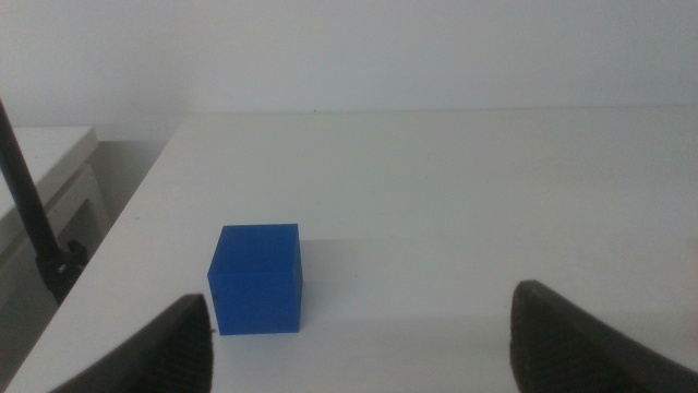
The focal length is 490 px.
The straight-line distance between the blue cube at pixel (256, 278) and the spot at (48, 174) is 14 inches.
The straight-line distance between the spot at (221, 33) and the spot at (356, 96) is 7 inches.
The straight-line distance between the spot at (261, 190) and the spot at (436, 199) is 7 inches.
